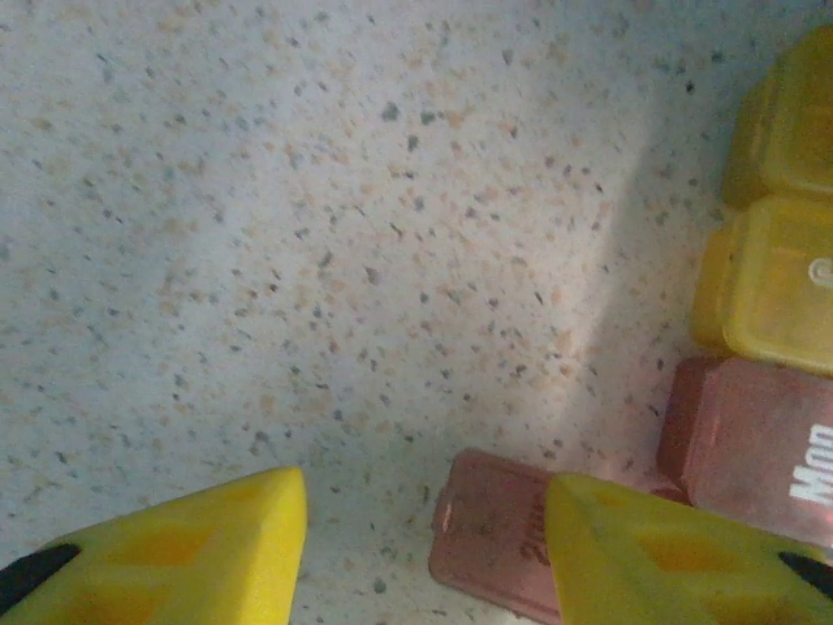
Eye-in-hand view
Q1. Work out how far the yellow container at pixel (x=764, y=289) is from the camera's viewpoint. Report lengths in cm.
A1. 8.7 cm

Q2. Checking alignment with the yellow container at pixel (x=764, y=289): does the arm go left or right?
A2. right

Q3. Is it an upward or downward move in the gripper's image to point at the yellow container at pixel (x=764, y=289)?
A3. up

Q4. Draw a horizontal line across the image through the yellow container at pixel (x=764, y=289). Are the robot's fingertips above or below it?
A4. below

